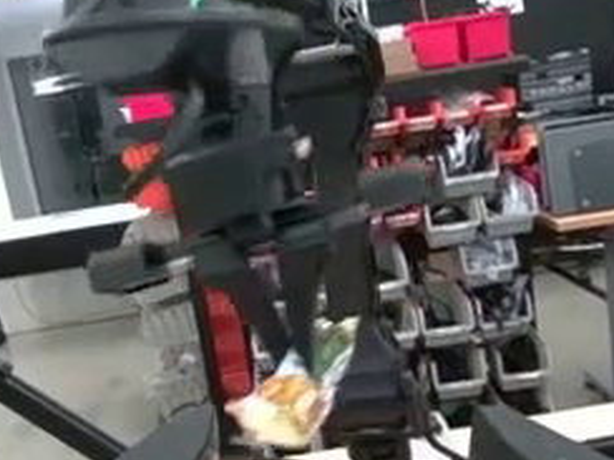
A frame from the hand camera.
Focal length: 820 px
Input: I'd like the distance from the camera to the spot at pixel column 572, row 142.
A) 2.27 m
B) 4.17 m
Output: A) 2.27 m
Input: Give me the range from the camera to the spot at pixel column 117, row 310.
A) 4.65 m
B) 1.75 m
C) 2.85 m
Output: A) 4.65 m
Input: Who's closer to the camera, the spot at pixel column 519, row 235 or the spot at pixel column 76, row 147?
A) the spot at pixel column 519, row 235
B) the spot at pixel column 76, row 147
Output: A) the spot at pixel column 519, row 235
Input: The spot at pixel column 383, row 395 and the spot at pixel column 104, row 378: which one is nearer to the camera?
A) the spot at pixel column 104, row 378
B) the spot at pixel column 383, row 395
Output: B) the spot at pixel column 383, row 395
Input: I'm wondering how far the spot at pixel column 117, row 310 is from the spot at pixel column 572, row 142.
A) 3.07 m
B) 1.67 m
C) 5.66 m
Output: A) 3.07 m
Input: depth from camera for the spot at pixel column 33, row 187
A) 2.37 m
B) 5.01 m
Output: B) 5.01 m
